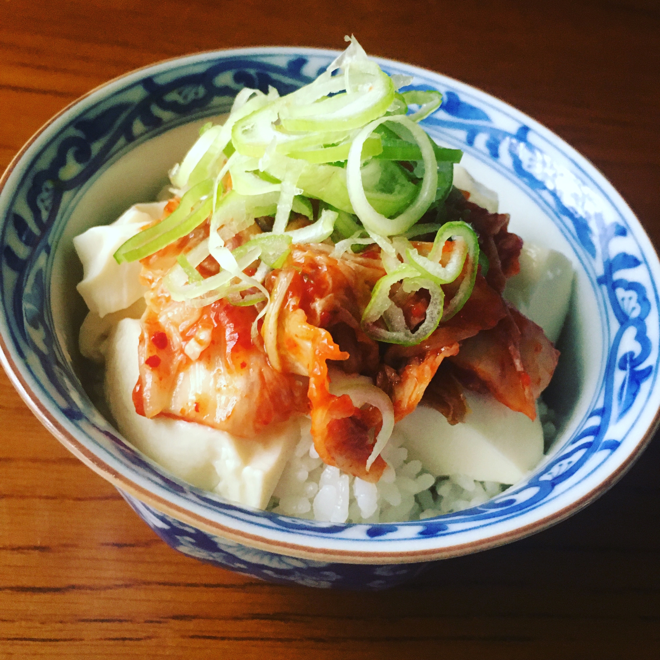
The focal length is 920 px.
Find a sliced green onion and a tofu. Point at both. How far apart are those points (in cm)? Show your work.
Sliced green onion: at (358, 186), depth: about 18.4 cm
Tofu: at (193, 439), depth: about 18.8 cm
Offset in the image plane: about 6.1 cm
Depth offset = 18.8 - 18.4 = 0.4 cm
Distance = sqrt(offset in the image plane^2 + depth offset^2) = sqrt(6.1^2 + 0.4^2) = 6.1 cm
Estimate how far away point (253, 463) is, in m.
0.187
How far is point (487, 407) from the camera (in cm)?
19.8
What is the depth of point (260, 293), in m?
0.188
